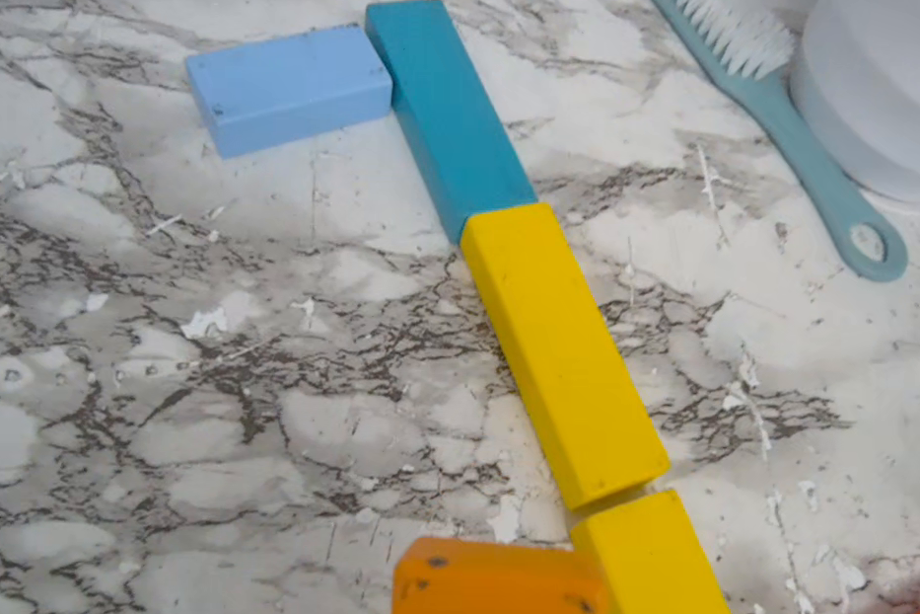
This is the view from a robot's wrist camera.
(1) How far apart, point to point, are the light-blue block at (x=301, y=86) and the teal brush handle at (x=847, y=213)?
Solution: 21.1 centimeters.
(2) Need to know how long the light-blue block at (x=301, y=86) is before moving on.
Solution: 6.1 centimeters.
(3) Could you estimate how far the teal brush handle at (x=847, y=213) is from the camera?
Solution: 26.3 centimeters.
